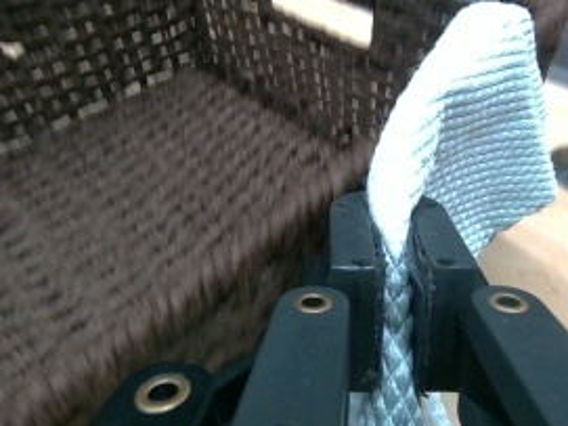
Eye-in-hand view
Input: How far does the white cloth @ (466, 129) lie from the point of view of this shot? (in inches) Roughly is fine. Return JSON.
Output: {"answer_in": 4}
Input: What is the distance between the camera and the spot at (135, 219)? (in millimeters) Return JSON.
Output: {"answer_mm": 251}
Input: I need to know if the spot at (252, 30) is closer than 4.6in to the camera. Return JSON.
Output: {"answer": false}
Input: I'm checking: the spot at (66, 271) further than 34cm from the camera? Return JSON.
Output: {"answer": false}
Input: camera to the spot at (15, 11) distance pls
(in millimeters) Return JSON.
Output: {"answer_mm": 256}
